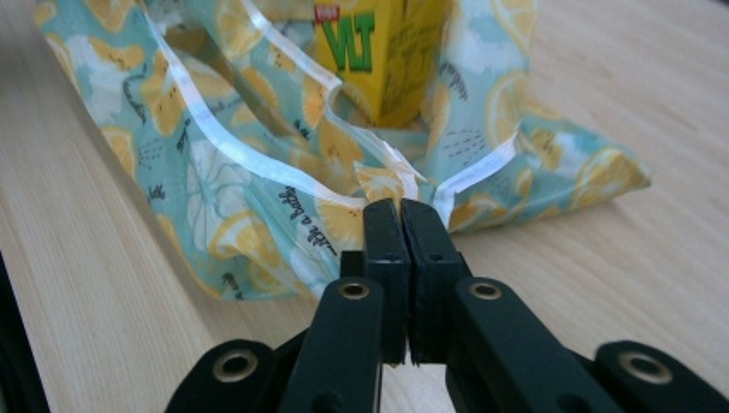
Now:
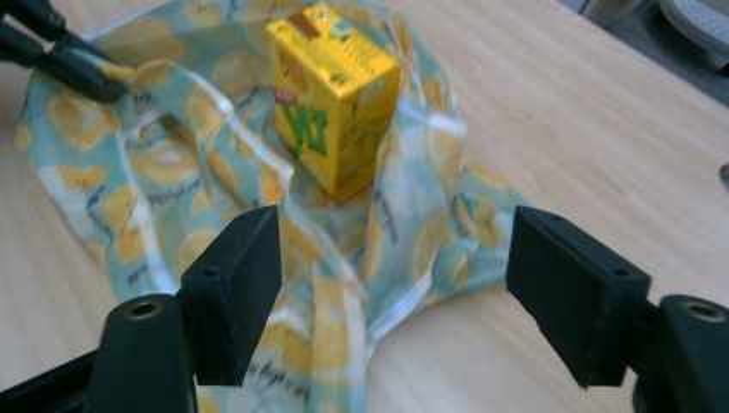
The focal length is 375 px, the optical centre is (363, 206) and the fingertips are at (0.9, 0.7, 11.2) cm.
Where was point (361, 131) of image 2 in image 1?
[409, 42]
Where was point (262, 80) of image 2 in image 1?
[297, 11]
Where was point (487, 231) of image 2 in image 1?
[547, 153]
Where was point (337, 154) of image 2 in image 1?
[384, 64]
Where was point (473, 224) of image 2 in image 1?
[532, 146]
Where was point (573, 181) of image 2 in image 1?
[635, 117]
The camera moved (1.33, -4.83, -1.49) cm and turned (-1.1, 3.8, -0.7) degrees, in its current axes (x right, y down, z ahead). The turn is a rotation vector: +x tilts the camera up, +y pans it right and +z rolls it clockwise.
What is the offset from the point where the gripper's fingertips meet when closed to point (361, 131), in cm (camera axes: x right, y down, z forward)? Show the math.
Match in image 1: (409, 42)
Lens distortion: small
Corrected for the turn = (409, 42) rotated by (1.1, -3.8, 0.7) degrees = (386, 35)
Parallax in y = 35 − 131 = -96 px
Pixels from centre = 35 − 206 = -171 px
Depth = (focal length × move down − pixels from centre × move ahead) / parallax = (375 × (-4.83) − (-171) × (-1.49)) / (-96) = (-1811.25 − 254.79) / (-96) = -2066.04 / (-96) = 21.5 cm
Right of the camera = (x − centre x) × depth / focal length = (361 − 363) × 21.5 / 375 = -0.1 cm
Down from the camera = (y − centre y) × depth / focal length = (131 − 206) × 21.5 / 375 = -4.3 cm
Offset = (right, down, depth) − fingertips = (-0.1, -4.3, 21.5) − (0.9, 0.7, 11.2) = (-1.0, -5.0, 10.3) cm
If I closed now, would that point be between the fingertips? no
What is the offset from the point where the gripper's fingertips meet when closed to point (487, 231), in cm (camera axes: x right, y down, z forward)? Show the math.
Match in image 1: (547, 153)
Lens distortion: small
Corrected for the turn = (547, 153) rotated by (1.1, -3.8, 0.7) degrees = (518, 149)
Parallax in y = 149 − 231 = -82 px
Pixels from centre = 149 − 206 = -57 px
Depth = (focal length × move down − pixels from centre × move ahead) / parallax = (375 × (-4.83) − (-57) × (-1.49)) / (-82) = (-1811.25 − 84.93) / (-82) = -1896.18 / (-82) = 23.1 cm
Right of the camera = (x − centre x) × depth / focal length = (487 − 363) × 23.1 / 375 = 7.6 cm
Down from the camera = (y − centre y) × depth / focal length = (231 − 206) × 23.1 / 375 = 1.5 cm
Offset = (right, down, depth) − fingertips = (7.6, 1.5, 23.1) − (0.9, 0.7, 11.2) = (6.7, 0.8, 11.9) cm
If I closed now, would that point be between the fingertips? no
